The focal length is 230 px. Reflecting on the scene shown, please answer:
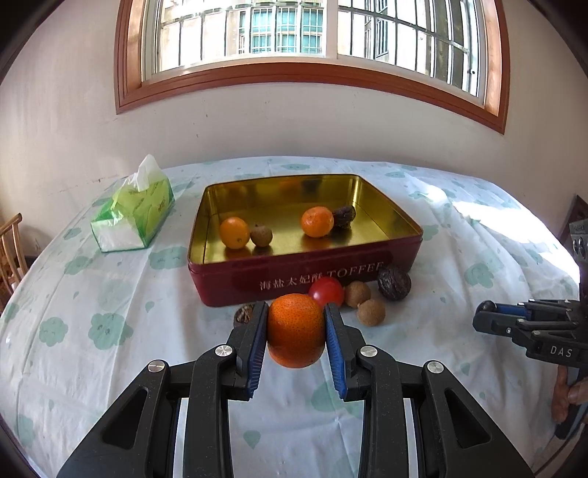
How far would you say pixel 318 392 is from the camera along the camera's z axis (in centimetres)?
13.7

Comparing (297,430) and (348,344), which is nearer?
(348,344)

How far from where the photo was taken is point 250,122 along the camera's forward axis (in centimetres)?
61.0

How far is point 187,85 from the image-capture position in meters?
0.50

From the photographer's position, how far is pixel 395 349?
0.16m

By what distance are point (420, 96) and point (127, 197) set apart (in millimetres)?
827

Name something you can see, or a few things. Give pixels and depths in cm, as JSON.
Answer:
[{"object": "orange", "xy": [296, 333], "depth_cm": 10.2}, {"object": "toffee tin", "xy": [305, 272], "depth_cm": 19.4}]

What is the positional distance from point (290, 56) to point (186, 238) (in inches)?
27.33

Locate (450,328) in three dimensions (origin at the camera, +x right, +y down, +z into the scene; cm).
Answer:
(14.9, 7.7, 17.0)

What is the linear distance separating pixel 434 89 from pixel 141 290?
91.2 centimetres

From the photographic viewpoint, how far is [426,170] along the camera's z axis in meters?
0.58

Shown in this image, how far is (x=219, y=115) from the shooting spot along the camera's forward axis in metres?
0.59

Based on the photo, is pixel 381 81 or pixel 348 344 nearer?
pixel 348 344

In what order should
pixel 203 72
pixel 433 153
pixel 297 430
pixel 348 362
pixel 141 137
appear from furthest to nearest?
1. pixel 433 153
2. pixel 141 137
3. pixel 203 72
4. pixel 297 430
5. pixel 348 362

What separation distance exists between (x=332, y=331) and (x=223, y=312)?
12.7 cm

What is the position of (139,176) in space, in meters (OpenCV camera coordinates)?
(-0.220, -0.103, 0.253)

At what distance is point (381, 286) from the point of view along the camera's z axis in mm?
198

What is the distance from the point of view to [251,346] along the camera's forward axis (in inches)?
3.23
